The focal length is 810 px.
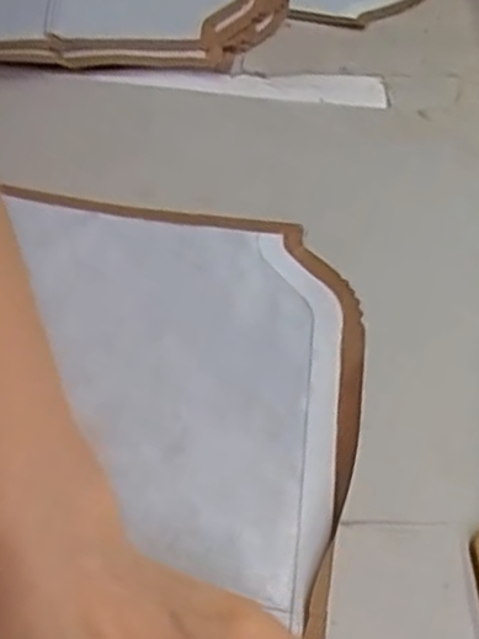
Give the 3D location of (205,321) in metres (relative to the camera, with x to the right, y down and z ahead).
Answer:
(-0.016, 0.001, 0.379)

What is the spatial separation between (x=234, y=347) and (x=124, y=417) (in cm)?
6.3

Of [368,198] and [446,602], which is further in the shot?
[368,198]

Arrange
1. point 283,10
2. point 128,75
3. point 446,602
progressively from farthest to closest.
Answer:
point 283,10 → point 128,75 → point 446,602

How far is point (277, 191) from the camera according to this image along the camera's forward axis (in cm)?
47.9

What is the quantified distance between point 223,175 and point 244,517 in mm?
236

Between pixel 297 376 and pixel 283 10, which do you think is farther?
pixel 283 10

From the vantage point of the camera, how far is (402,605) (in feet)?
0.99

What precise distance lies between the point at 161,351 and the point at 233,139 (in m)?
0.17

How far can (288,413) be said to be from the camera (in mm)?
349

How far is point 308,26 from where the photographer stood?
0.55 meters

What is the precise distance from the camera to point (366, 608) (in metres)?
0.30

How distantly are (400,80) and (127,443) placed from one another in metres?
0.30

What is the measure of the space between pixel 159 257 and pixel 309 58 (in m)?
0.20

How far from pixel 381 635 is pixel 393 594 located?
0.02 m

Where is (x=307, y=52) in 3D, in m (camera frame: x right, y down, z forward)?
(0.042, -0.169, 0.531)

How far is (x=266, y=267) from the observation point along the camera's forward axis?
0.40 metres

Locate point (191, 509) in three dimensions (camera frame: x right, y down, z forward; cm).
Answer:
(-1.9, 7.4, 31.3)

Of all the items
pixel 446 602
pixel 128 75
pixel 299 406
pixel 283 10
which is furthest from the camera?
pixel 283 10

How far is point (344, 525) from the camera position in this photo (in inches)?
12.56

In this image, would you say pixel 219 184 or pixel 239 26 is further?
pixel 239 26

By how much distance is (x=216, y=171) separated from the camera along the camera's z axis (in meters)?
0.48

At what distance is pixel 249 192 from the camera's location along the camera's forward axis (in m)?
0.48
